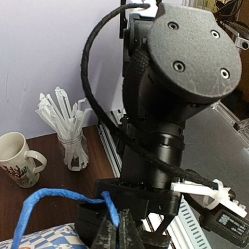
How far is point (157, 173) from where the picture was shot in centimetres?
13.6

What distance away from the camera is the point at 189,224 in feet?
1.17

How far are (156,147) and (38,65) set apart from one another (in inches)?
18.42

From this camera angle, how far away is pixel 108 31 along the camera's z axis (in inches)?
18.52

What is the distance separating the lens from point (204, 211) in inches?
4.93

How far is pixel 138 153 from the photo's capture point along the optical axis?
5.58 inches

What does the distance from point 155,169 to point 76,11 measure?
462 millimetres

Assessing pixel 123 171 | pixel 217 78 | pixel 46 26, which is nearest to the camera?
pixel 217 78

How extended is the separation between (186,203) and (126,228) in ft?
1.28

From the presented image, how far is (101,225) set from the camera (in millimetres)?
73

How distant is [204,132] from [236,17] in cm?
266.8

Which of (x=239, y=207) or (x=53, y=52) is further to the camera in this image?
(x=53, y=52)

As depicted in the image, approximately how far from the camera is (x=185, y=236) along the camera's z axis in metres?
0.33

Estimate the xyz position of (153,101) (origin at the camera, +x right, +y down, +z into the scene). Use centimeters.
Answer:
(1.8, -1.5, 10.8)

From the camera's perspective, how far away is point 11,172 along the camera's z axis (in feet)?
1.11

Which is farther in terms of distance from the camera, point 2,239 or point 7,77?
point 7,77

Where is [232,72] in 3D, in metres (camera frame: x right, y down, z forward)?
(0.059, -0.028, 0.081)
